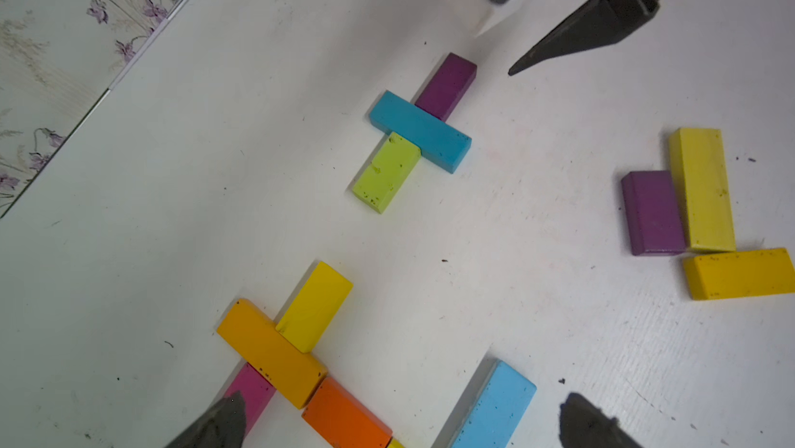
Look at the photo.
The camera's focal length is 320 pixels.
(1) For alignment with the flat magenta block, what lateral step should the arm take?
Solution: left 4.4 inches
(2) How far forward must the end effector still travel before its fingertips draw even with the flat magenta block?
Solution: 4.0 inches
